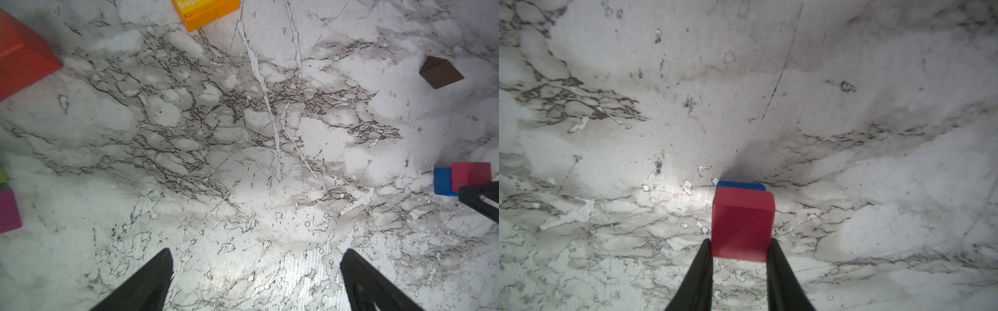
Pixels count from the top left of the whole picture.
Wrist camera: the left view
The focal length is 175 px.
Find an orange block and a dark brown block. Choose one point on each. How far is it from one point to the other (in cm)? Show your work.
Orange block: at (206, 10), depth ≈ 15.9 cm
Dark brown block: at (441, 71), depth ≈ 19.4 cm
Difference across the image ≈ 25.4 cm
Depth difference = 19.4 − 15.9 = 3.5 cm
Distance = √(difference across the image² + depth difference²) = √(25.4² + 3.5²) = 25.6 cm
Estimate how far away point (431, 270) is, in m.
0.204
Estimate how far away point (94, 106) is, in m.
0.154
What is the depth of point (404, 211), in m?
0.200
